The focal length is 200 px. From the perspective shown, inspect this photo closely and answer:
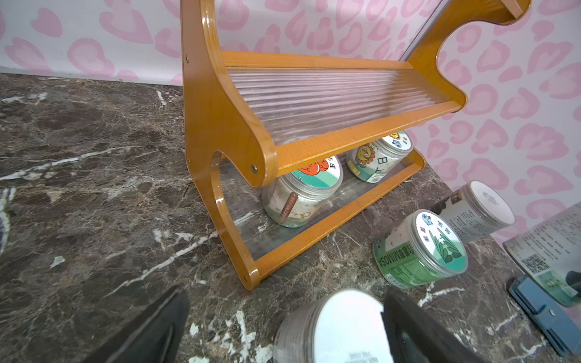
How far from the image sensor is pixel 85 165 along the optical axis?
0.26 metres

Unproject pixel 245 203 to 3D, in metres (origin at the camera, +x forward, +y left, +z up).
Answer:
(0.298, 0.056, -0.031)

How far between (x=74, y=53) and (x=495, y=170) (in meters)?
0.93

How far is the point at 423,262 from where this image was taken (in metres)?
0.26

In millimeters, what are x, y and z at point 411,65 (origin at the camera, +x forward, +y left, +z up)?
(447, -281, 237)

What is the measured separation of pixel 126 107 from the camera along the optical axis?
1.075ft

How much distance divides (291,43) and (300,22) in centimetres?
4.2

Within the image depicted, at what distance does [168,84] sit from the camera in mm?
397

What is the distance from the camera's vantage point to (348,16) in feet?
1.52

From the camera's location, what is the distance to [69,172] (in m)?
0.25

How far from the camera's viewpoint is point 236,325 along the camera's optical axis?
216 mm

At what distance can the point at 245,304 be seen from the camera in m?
0.23

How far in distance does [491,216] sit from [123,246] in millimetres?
522

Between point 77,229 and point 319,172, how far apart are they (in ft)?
0.88

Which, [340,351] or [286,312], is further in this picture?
[286,312]

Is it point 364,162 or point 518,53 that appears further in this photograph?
point 518,53

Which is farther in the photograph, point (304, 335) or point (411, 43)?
point (411, 43)

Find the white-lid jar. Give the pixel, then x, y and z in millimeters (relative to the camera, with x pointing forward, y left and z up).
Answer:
[333, 327], at (153, -37, -104)
